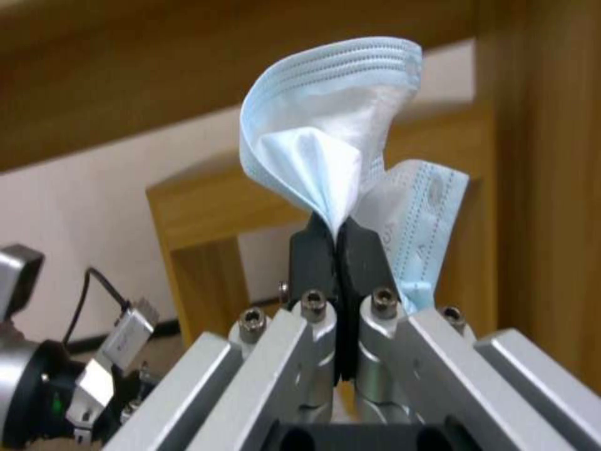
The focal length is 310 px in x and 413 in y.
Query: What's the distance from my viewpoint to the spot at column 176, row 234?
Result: Maybe 48.2cm.
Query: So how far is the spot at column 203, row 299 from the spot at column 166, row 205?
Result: Roughly 14.8cm in a straight line.
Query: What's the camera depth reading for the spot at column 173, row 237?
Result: 48.1cm from the camera.
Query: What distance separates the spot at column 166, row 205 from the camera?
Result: Its depth is about 47.7cm.
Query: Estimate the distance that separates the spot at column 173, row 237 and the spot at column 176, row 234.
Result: I'd say 0.7cm.
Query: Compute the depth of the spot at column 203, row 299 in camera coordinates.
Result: About 54.9cm.
